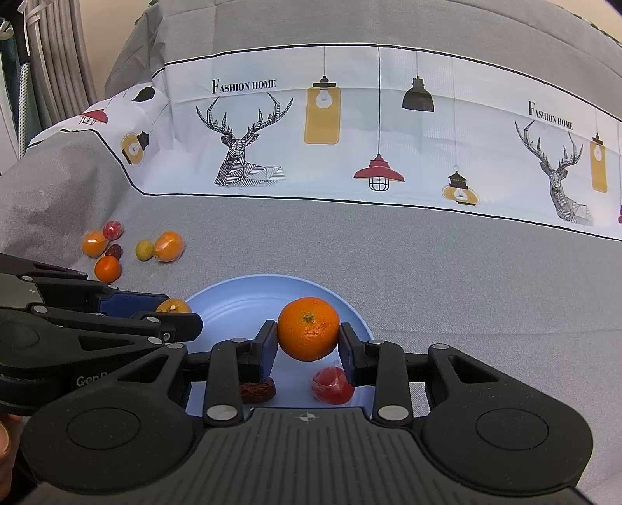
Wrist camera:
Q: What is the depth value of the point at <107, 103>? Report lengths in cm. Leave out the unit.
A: 42.8
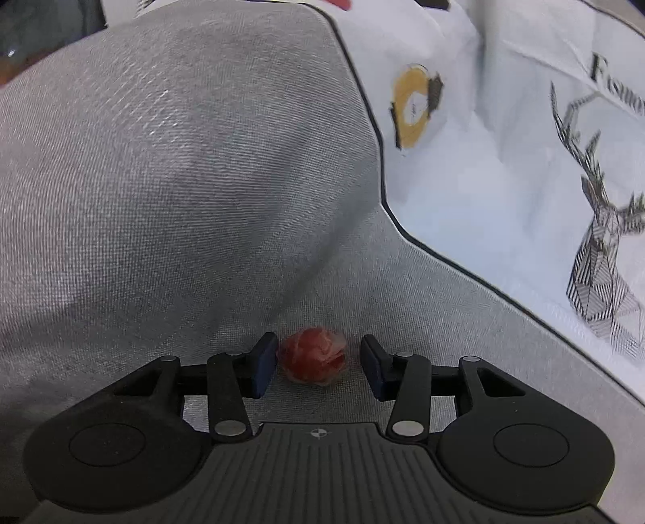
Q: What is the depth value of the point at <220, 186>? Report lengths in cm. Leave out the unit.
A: 10.6
